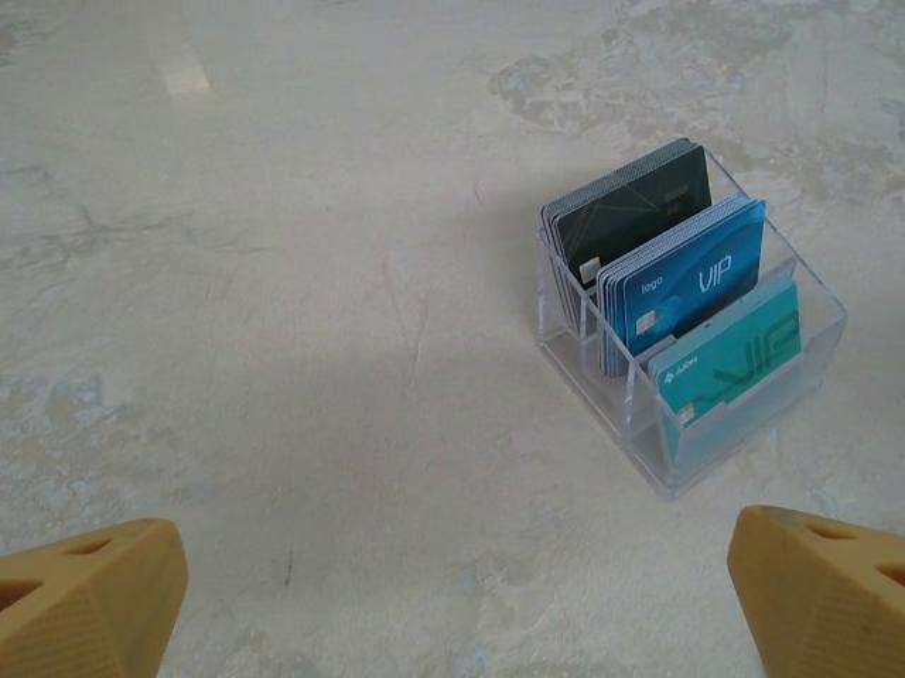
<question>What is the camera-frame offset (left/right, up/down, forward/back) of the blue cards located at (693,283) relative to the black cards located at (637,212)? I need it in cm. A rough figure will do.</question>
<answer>3cm to the right; 3cm down; 0cm forward</answer>
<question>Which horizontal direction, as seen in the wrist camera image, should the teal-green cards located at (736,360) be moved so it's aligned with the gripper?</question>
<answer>left</answer>
